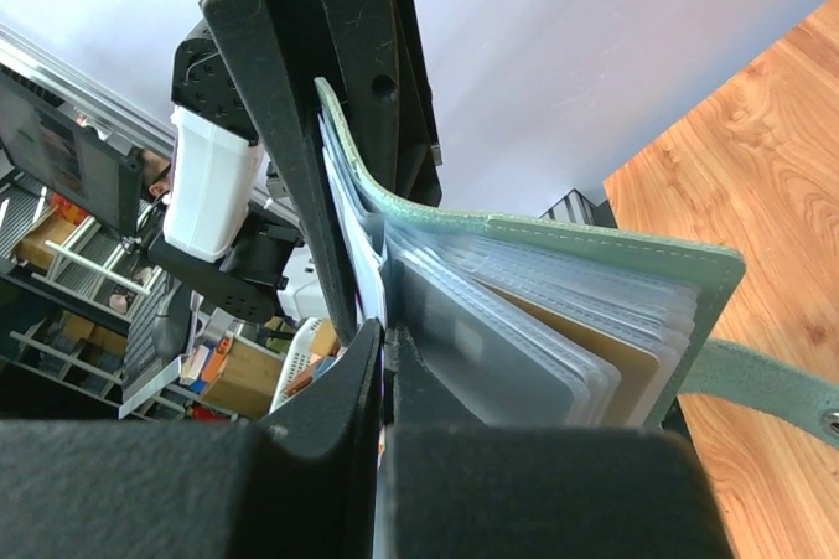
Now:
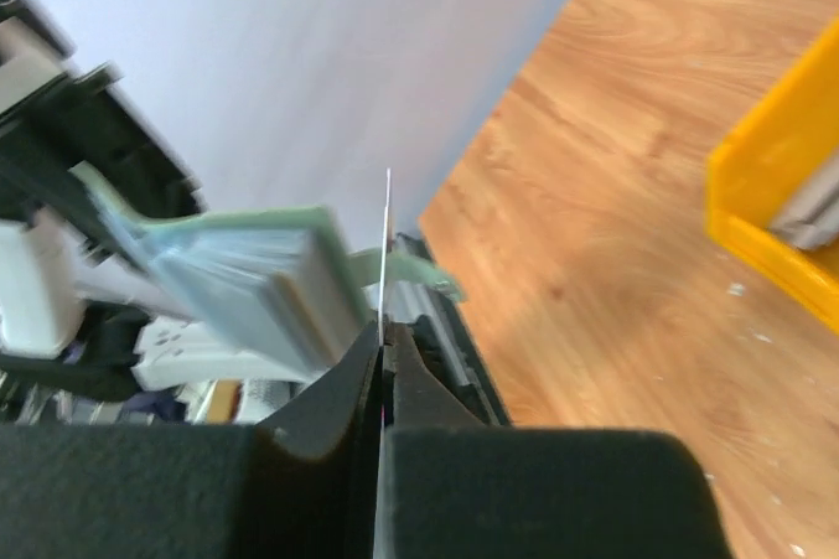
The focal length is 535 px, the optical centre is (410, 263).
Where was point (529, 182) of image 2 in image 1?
[794, 172]
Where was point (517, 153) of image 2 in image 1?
[780, 128]
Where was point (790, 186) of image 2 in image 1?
out of view
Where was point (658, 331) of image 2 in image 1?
out of view
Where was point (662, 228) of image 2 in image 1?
out of view
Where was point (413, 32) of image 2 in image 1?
out of view
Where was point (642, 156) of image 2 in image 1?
out of view
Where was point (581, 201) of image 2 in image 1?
out of view
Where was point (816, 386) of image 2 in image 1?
out of view
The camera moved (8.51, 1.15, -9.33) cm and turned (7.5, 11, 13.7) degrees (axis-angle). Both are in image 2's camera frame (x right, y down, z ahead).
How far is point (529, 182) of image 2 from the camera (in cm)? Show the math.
Same point in image 1: (794, 172)
Lens distortion: small
With the camera's turn undone = (794, 172) rotated by (-7.5, -11, -13.7) degrees = (631, 182)
Disparity in x = 631 − 529 = 102 px
Pixels from centre = 631 − 410 = 221 px
Depth = (focal length × move right − pixels from centre × move ahead) / disparity = (535 × 8.51 − 221 × (-9.33)) / 102 = (4552.85 − (-2061.93)) / 102 = 6614.78 / 102 = 64.9 cm
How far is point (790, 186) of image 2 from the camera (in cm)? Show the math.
Same point in image 1: out of view, so can't triangulate
Depth ≈ 35.7 cm
